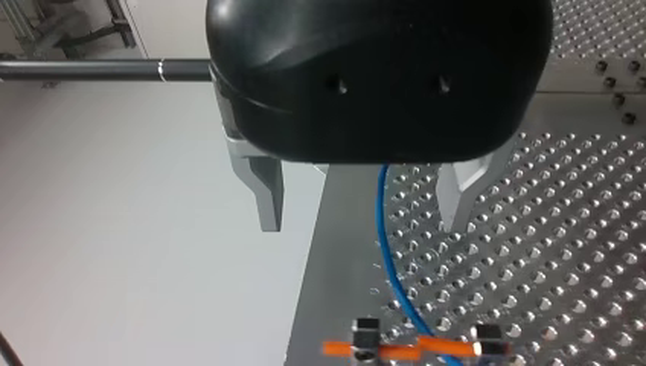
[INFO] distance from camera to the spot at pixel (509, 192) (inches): 14
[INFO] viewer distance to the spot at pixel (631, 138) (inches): 15
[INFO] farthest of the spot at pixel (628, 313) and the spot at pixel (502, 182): spot at pixel (502, 182)
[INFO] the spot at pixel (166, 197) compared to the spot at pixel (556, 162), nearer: spot at pixel (556, 162)
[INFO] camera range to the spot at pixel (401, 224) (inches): 13
